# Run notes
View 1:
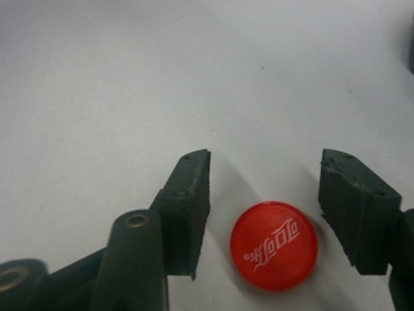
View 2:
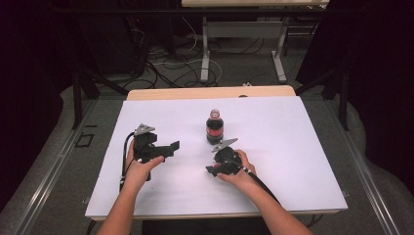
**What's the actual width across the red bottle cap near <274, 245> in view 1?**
around 3.0 cm

